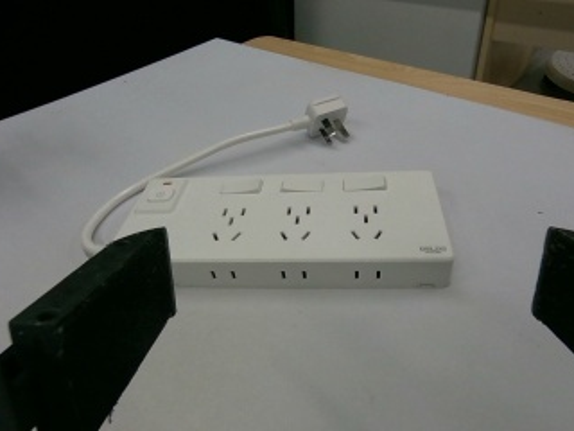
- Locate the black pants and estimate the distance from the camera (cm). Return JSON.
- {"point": null, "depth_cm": null}
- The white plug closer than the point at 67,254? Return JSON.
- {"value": false}
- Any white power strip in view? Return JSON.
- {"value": true}
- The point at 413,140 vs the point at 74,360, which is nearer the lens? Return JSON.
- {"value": "point at 74,360"}
